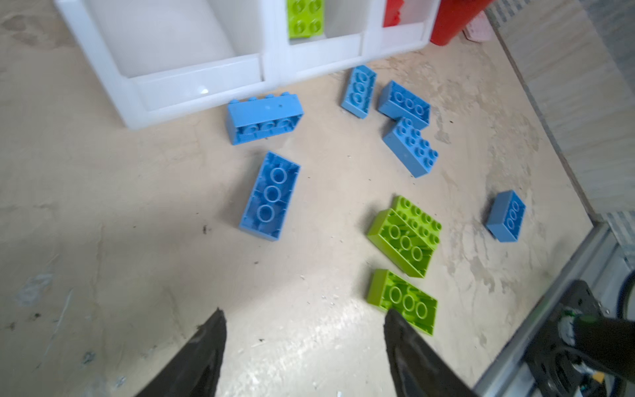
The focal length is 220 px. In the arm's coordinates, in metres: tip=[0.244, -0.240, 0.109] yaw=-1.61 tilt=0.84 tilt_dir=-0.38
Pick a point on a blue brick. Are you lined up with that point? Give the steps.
Blue brick: pixel (270, 196)
Going straight down, the gripper lands at: (260, 296)
Offset right in the picture ≈ 0.000 m
Offset up in the picture ≈ 0.074 m
Picture right, in the arm's axes = (cos(yaw), sin(yaw)) = (cos(-1.61), sin(-1.61)) = (-0.039, -0.999)
Picture up, in the arm's axes = (-sin(yaw), cos(yaw)) = (0.999, -0.039)
Move = offset right × picture right + offset up × picture up = 0.000 × (-0.039, -0.999) + 0.074 × (0.999, -0.039) = (0.074, -0.003) m
Goal = tip + move = (0.244, -0.240) + (0.074, -0.003) = (0.318, -0.243) m
Distance to move = √(0.074² + (-0.003)²) = 0.074 m
Lined up (within 0.02 m)? 0.074 ≥ 0.02, so no
